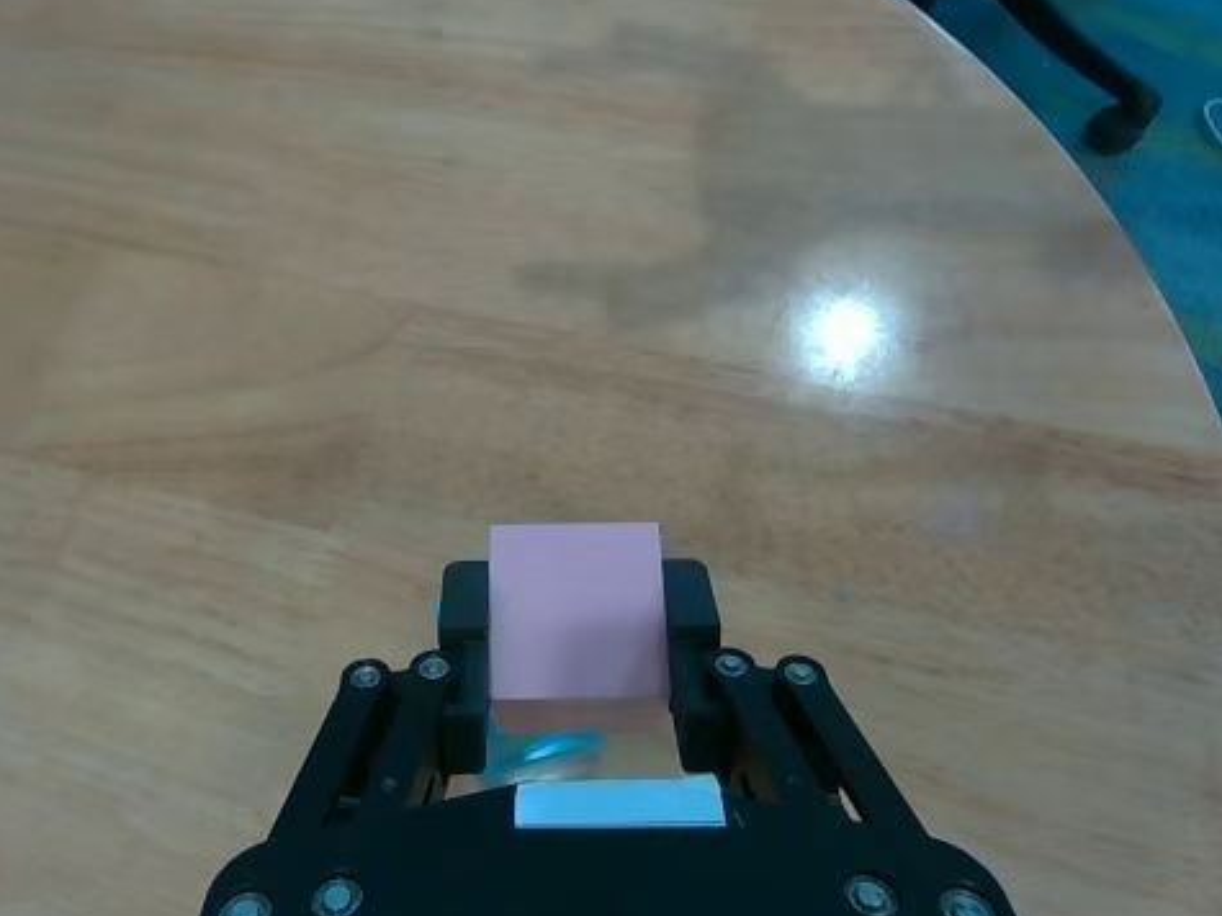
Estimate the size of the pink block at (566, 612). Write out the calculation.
Physical size ≈ 2.9 cm
Edges: (489, 614), (661, 610)
Size in the image = sqrt((661 - 489)^2 + (614 - 610)^2) = 172 px
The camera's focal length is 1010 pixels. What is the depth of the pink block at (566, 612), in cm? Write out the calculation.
Distance from the camera = focal length * physical size / size in the image = 1010 * 2.9 / 172 = 17.0 cm
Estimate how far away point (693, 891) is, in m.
0.095
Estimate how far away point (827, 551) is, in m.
0.264
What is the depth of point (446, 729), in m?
0.141
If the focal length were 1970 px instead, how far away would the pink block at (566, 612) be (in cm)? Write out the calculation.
Distance from the camera = focal length * physical size / size in the image = 1970 * 2.9 / 172 = 33.2 cm
